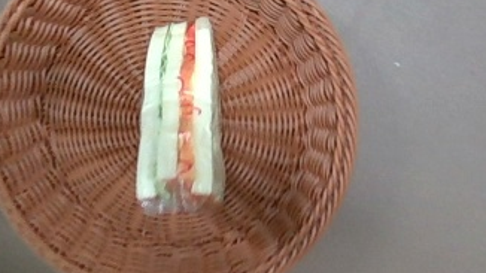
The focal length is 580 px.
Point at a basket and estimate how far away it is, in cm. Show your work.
Pixel: (43, 151)
Opposite edges: (15, 225), (318, 8)
Apparent size = √((318 - 15)² + (225 - 8)²) = 373 px
Real size ≈ 29.0 cm
Distance = focal length × real size / apparent size = 580 × 29.0 / 373 = 45.1 cm
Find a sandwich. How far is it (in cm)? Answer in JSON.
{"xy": [181, 117], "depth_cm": 39.1}
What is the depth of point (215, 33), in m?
0.462
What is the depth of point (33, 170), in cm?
48.0
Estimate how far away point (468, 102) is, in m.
0.478
